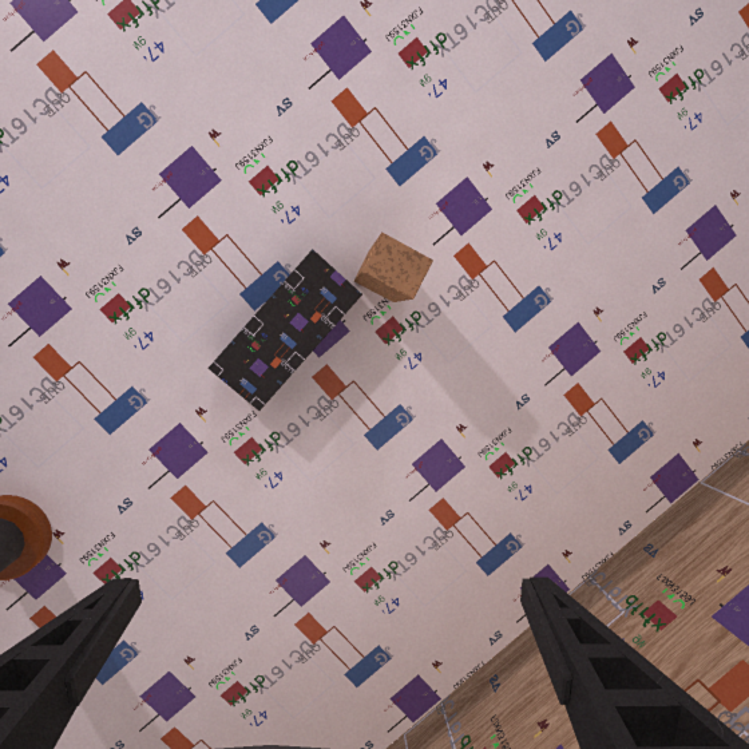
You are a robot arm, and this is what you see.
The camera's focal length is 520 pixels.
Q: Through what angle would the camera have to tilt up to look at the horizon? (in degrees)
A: 82
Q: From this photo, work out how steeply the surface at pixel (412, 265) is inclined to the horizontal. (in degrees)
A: 0
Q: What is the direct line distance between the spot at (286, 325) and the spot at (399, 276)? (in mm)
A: 138
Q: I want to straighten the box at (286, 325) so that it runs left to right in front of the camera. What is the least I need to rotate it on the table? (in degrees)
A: 48
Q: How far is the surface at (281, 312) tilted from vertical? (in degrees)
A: 90
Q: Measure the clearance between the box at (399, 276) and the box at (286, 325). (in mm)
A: 8
